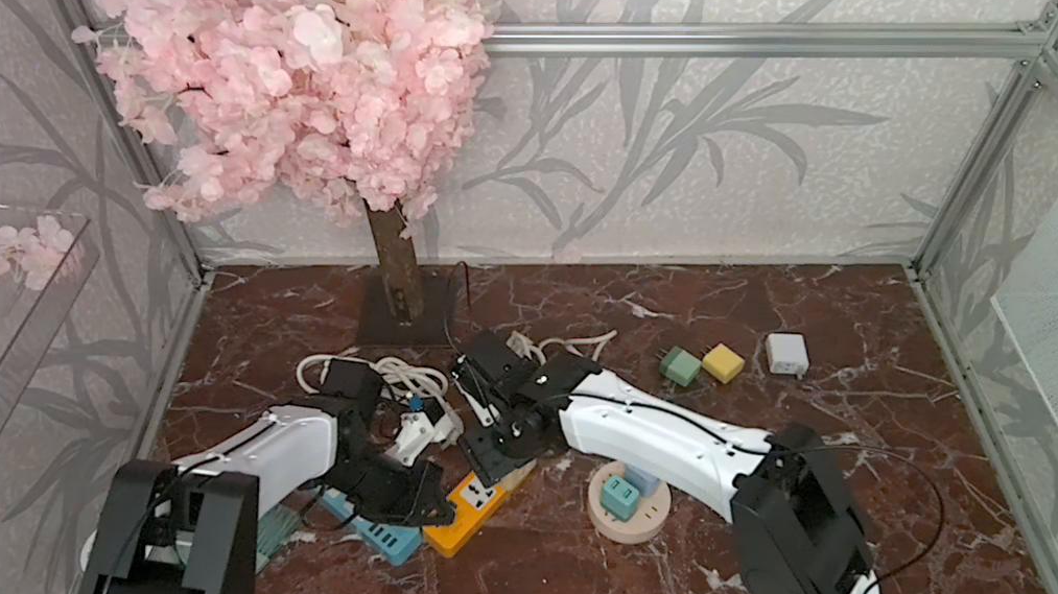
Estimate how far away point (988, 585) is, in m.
0.903
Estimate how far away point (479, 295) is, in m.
1.190
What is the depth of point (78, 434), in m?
0.971
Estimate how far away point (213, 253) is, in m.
1.248
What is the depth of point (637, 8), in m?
0.955
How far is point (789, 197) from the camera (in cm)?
118.9
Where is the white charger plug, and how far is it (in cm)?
(785, 355), 109.3 cm
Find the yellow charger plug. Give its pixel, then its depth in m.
(720, 360), 1.093 m
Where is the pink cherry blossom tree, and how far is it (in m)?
(315, 32), 0.596 m
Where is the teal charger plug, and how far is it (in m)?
(618, 497), 0.893 m
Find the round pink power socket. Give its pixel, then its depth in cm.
(622, 513), 90.6 cm
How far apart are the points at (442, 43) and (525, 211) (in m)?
0.523
